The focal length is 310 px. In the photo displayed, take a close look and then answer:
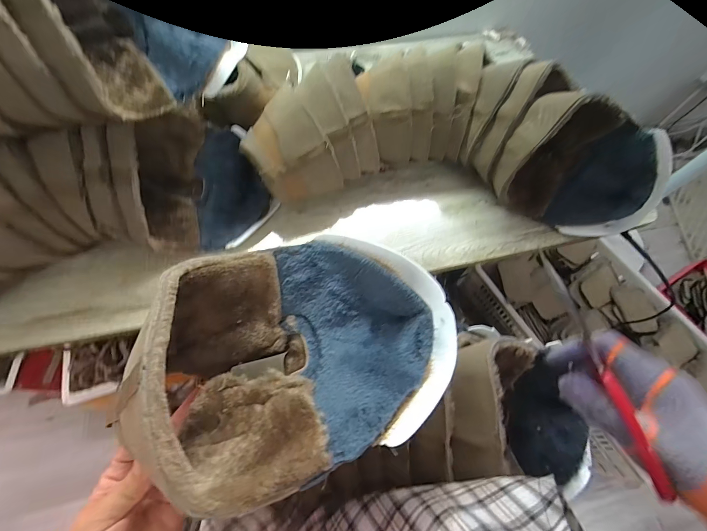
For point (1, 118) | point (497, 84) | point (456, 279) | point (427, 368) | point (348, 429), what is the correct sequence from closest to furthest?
point (348, 429), point (427, 368), point (1, 118), point (497, 84), point (456, 279)

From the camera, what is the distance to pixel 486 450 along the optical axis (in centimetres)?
28.1

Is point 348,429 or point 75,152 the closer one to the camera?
point 348,429

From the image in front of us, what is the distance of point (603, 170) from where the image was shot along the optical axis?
0.48m

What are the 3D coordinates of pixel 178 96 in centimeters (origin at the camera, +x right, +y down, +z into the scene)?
(-21.6, -20.8, 38.2)

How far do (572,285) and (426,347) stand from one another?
0.87m

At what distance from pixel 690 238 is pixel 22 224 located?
1780 mm

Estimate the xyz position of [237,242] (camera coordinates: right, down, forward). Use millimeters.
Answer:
(-176, -35, 471)

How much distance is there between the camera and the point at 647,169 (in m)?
0.47

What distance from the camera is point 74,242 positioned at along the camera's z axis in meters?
0.42

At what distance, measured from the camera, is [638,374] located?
219 mm

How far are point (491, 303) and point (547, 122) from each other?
22.30 inches

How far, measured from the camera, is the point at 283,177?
452mm

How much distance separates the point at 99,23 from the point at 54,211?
0.22m

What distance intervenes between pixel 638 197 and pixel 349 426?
569 mm

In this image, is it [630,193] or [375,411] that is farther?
[630,193]

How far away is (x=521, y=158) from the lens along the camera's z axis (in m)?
0.47

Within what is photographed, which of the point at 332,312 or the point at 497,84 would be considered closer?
the point at 332,312

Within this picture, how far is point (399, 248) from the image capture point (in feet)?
1.64

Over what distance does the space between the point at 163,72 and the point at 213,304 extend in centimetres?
30.2

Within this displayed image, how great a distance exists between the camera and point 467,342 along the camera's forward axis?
34.4 cm

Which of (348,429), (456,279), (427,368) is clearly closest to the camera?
(348,429)

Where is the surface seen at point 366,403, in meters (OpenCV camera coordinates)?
(0.009, 0.099, 0.223)
